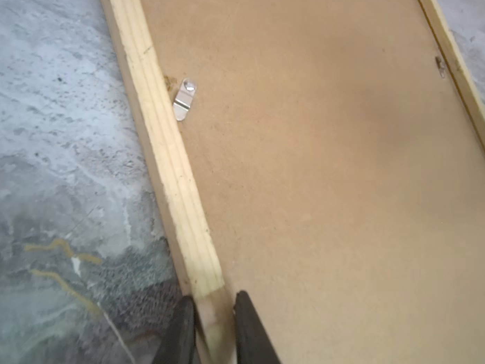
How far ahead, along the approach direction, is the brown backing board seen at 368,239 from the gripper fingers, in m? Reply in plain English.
0.050 m from the fingertips.

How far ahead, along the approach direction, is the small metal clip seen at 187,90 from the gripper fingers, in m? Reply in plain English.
0.066 m from the fingertips.

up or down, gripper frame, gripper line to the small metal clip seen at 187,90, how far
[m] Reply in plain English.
A correction of 0.069 m up.

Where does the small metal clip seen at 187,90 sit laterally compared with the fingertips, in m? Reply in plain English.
Estimate: 0.013 m to the left.

